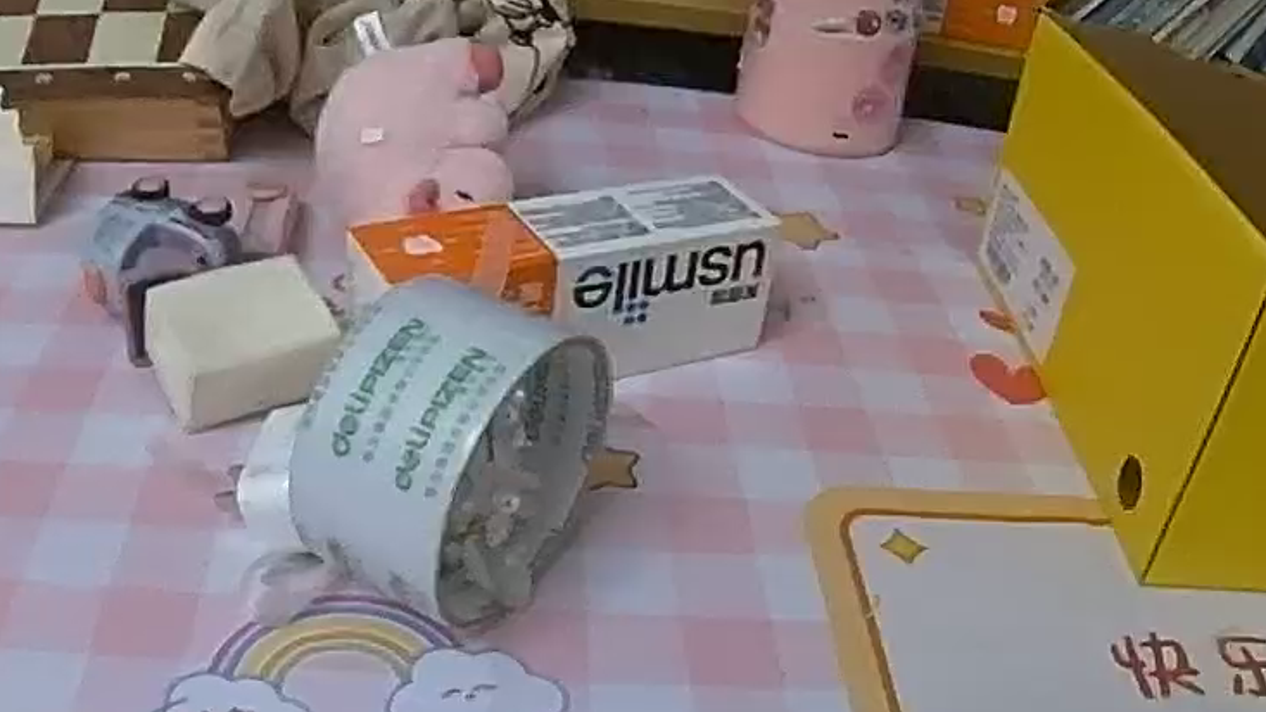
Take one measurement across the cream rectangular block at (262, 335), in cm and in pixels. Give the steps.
Physical span: about 5.9 cm
Edge pixels: (153, 366), (334, 315)
Span in the image = sqrt((334 - 153)^2 + (366 - 315)^2) = 188 px
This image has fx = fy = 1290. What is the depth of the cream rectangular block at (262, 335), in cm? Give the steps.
Depth = focal length * physical span / span in the image = 1290 * 5.9 / 188 = 40.5 cm
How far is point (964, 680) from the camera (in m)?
0.342
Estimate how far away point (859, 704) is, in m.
0.332
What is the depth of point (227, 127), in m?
0.535
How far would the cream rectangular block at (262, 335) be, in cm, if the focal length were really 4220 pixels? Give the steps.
Depth = focal length * physical span / span in the image = 4220 * 5.9 / 188 = 132.4 cm
